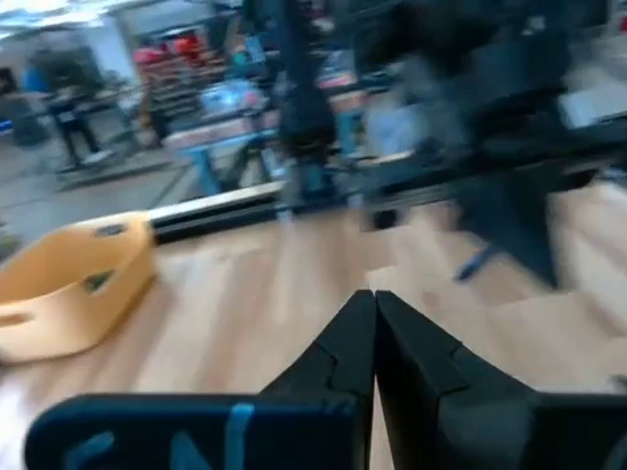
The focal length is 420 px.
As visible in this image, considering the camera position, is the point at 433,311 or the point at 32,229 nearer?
the point at 433,311

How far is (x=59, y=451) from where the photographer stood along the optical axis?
3.6 centimetres

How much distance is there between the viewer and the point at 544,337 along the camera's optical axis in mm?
312

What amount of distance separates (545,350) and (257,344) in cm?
24.2

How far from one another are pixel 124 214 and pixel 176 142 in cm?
109.1

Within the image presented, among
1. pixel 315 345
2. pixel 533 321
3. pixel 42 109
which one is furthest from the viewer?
pixel 42 109

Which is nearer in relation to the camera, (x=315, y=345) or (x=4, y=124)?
(x=315, y=345)

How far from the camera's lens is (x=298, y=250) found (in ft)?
1.787

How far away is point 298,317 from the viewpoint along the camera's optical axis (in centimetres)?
41.5

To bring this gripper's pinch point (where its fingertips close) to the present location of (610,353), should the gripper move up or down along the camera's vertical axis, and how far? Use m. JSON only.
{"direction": "down", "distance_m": 0.064}

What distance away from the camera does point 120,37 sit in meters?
4.657

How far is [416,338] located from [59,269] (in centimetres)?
62.0

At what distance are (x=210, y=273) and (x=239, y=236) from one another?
9.7 centimetres

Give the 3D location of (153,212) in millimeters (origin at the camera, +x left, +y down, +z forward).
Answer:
(279, -40, 761)

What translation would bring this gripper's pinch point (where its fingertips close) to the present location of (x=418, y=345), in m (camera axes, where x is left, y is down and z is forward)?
(-0.001, -0.001, -0.036)

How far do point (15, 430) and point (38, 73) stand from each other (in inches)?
211.45

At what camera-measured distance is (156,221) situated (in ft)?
2.361

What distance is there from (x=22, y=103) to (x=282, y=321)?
548.7 cm

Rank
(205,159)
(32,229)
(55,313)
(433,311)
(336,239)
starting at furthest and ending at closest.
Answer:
(32,229)
(205,159)
(336,239)
(55,313)
(433,311)

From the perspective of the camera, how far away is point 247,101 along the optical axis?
167.4cm

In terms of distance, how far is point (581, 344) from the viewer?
297 mm

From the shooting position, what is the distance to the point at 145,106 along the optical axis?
4.916m

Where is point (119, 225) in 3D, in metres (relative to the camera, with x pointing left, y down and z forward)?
(0.267, -0.013, 0.601)

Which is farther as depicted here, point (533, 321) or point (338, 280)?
point (338, 280)

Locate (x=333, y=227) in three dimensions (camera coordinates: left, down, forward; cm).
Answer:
(-2.8, -1.0, 58.0)

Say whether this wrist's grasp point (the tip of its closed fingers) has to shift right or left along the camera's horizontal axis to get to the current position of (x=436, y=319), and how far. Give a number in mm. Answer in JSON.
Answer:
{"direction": "right", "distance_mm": 90}

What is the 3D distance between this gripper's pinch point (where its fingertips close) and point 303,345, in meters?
0.281
